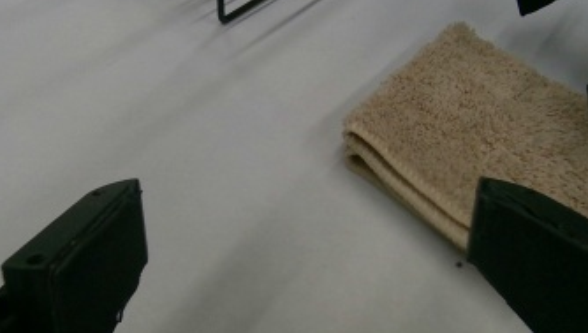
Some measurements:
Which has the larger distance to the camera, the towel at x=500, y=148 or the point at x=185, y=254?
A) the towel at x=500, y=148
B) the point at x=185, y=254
A
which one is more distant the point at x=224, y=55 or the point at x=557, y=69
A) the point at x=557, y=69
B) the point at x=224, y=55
A
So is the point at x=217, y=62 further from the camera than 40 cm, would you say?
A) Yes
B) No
B
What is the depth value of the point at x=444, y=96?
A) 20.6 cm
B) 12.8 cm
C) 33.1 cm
A
